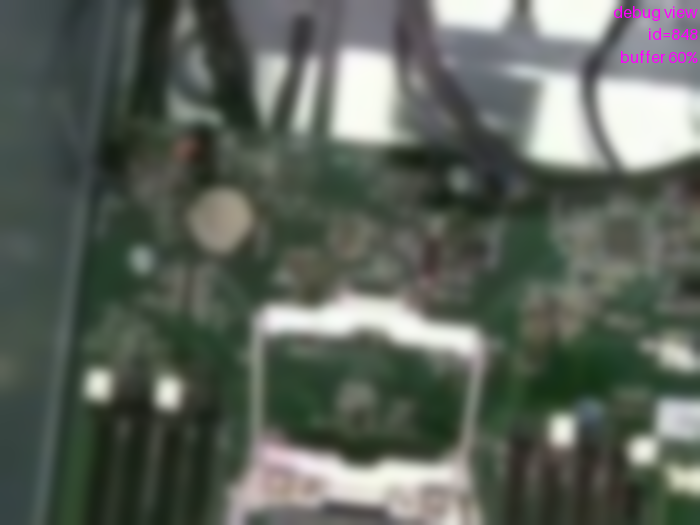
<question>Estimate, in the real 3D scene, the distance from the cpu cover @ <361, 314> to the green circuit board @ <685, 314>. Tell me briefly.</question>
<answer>Straight line: 0.110 metres.</answer>
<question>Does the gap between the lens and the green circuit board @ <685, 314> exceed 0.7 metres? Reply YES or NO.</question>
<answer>NO</answer>
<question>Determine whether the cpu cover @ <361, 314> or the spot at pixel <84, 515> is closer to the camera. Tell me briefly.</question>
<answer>The cpu cover @ <361, 314>, by the look of it.</answer>
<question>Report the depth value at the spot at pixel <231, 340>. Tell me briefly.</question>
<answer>Its depth is about 0.318 metres.</answer>
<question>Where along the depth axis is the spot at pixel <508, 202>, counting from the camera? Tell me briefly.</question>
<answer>0.321 metres from the camera.</answer>
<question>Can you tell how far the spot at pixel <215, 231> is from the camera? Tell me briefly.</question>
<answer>Its depth is about 0.319 metres.</answer>
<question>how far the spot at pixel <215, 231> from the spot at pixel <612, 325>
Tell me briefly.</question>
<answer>Estimated: 0.124 metres.</answer>
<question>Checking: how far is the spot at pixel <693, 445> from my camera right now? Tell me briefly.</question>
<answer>The spot at pixel <693, 445> sits about 0.307 metres away.</answer>
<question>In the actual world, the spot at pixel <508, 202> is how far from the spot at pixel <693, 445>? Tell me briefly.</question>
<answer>It's about 0.093 metres.</answer>
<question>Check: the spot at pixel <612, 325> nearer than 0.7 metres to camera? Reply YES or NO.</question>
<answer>YES</answer>
